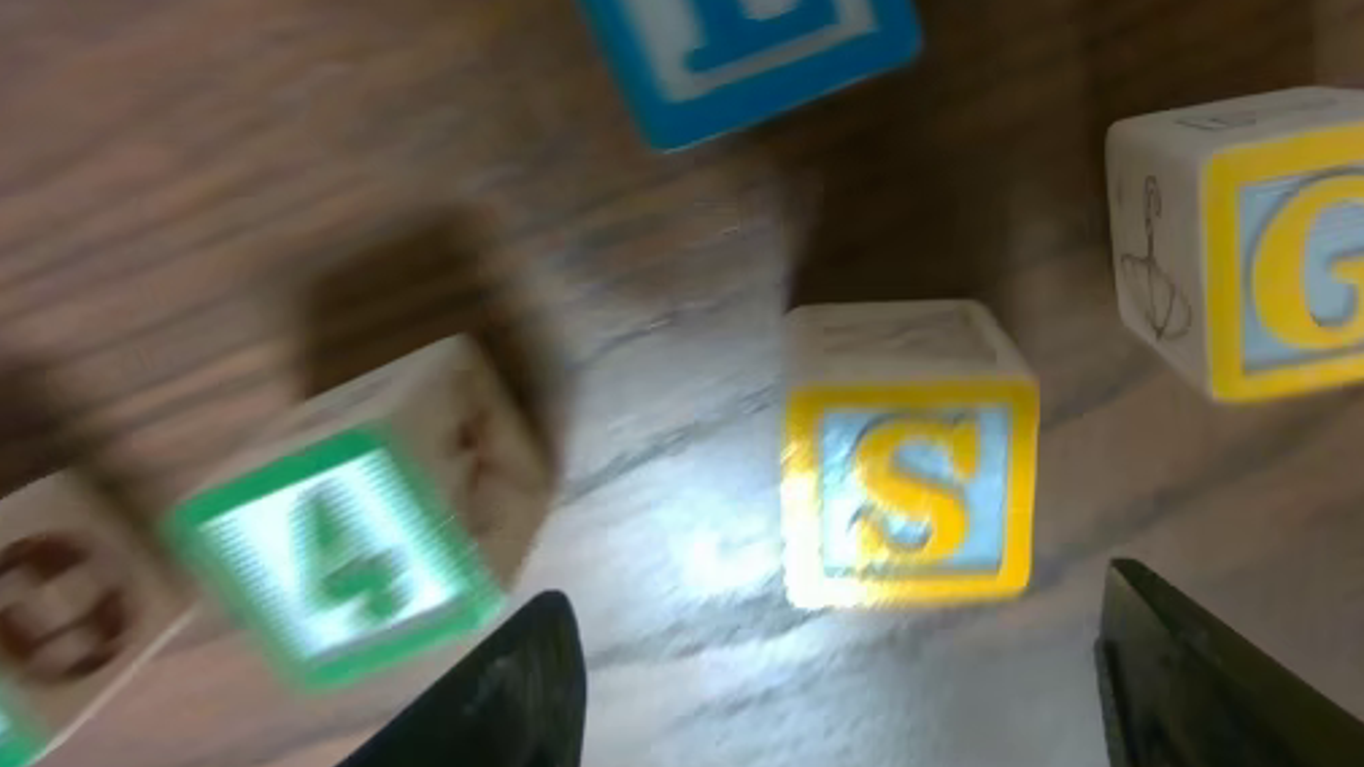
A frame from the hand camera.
Question: Give me the width of the small wooden cube at (911, 436), please.
Answer: 3.0 cm.

Question: What's the camera depth reading for the small wooden cube at (911, 436)?
A: 2.5 cm
B: 4.0 cm
C: 10.2 cm
D: 6.4 cm
Answer: C

